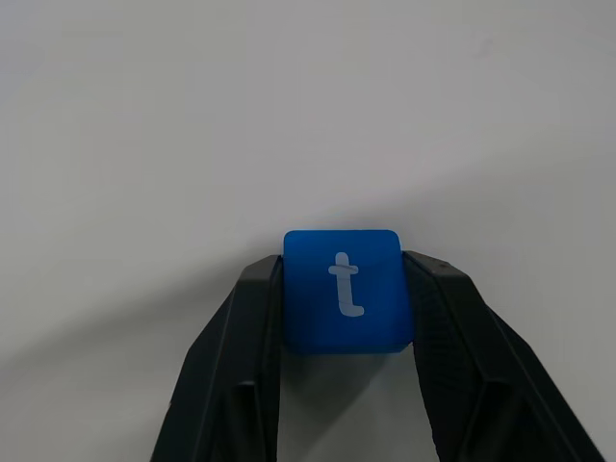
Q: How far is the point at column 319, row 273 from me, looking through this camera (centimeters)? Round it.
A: Roughly 9 cm.
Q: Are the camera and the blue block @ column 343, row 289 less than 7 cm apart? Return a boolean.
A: False
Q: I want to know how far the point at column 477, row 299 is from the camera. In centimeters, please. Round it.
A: Roughly 7 cm.
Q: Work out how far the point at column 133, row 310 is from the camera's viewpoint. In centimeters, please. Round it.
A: It's 10 cm away.
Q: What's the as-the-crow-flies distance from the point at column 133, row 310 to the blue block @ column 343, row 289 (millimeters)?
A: Looks like 56 mm.
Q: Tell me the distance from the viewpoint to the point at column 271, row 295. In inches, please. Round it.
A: Roughly 3 in from the viewpoint.
